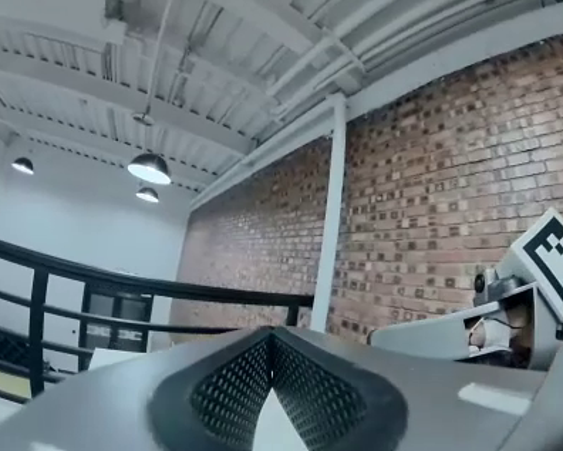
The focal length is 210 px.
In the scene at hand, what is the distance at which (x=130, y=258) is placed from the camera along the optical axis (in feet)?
15.200

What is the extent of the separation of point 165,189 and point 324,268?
5348 millimetres

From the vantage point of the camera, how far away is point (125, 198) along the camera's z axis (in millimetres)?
4637

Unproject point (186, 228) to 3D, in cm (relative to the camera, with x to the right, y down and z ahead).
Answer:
(-256.7, 8.0, 550.4)

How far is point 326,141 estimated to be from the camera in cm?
185.7

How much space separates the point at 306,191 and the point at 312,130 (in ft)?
2.173

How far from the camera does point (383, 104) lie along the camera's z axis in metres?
1.400

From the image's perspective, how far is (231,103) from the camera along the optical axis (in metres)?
2.466

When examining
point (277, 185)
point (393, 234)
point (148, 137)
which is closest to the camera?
point (393, 234)

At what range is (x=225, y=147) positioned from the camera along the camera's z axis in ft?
9.553

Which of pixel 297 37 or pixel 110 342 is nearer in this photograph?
pixel 297 37

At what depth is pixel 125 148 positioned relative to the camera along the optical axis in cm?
364.8

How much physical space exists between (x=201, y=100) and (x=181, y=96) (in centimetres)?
27.0

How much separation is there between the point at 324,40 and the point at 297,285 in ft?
5.934

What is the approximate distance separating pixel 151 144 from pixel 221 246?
2.568m

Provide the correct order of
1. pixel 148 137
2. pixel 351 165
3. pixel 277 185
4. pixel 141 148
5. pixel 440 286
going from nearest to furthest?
pixel 440 286 < pixel 351 165 < pixel 277 185 < pixel 148 137 < pixel 141 148

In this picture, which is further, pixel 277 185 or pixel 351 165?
pixel 277 185

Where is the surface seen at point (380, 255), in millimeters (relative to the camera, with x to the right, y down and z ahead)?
(578, 175, 1195)

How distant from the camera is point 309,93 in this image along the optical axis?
1.658 meters

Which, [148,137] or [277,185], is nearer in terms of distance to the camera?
[277,185]

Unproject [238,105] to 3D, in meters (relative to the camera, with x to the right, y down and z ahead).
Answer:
(-0.546, -1.544, 2.513)

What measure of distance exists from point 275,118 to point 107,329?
22.432 feet

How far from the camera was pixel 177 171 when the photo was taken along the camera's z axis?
4328 millimetres
